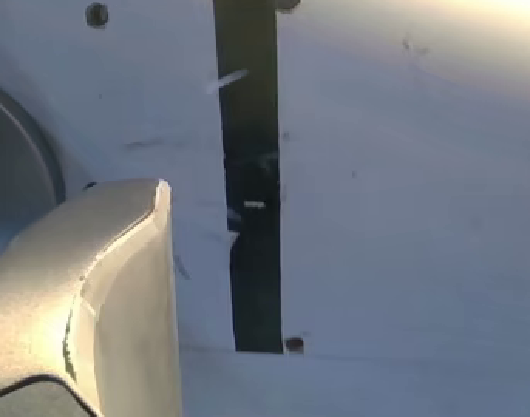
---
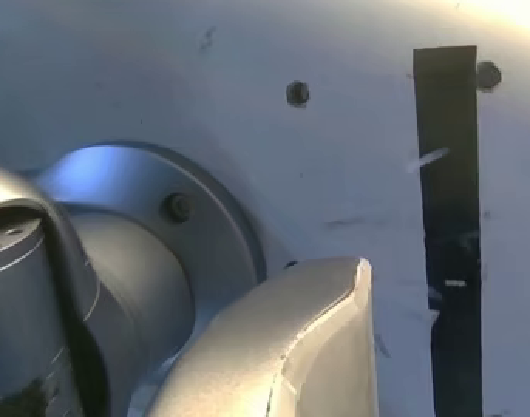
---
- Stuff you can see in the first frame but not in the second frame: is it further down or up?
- down
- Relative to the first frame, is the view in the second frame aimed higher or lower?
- higher
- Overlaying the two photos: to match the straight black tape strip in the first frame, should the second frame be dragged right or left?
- left
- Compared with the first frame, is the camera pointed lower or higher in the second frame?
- higher
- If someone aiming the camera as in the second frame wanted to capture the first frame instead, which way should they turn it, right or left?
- right
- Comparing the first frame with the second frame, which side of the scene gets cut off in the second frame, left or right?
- right
